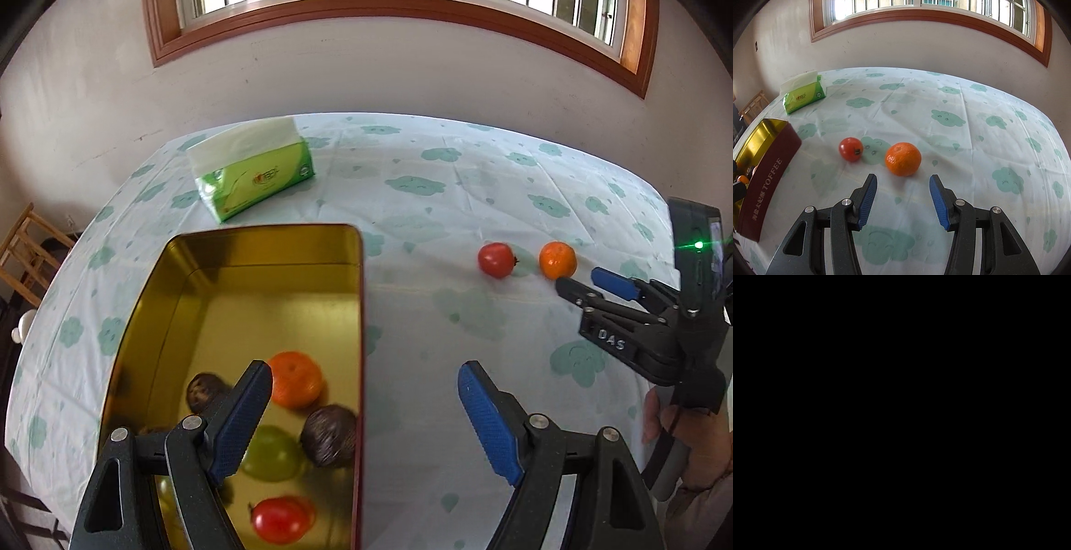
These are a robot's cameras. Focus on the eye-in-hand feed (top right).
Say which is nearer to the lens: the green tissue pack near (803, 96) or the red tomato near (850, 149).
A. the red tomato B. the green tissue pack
A

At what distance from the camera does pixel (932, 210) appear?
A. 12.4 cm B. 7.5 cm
A

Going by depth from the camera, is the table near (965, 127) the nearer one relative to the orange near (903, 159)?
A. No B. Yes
A

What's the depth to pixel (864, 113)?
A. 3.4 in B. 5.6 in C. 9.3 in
C

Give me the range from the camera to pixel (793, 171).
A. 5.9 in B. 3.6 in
A

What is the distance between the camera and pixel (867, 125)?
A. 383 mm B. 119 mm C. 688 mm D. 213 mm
D

